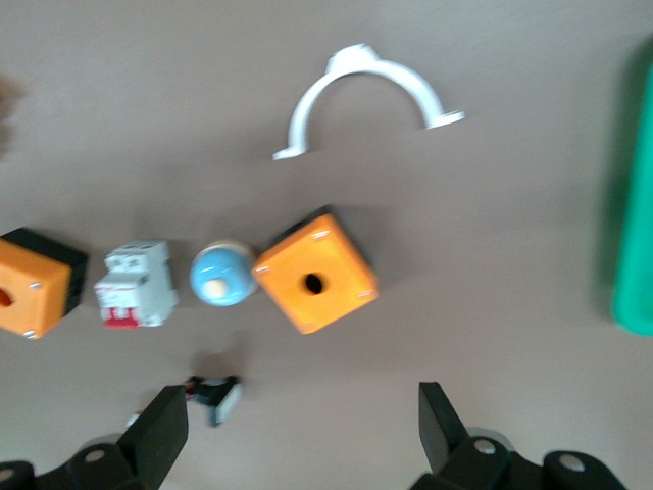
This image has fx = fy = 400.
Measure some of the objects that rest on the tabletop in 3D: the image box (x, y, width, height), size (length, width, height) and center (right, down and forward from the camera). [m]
white circuit breaker: [95, 240, 84, 89], [0.077, 0.043, 0.066], [-0.181, 0.037, 0.383] m

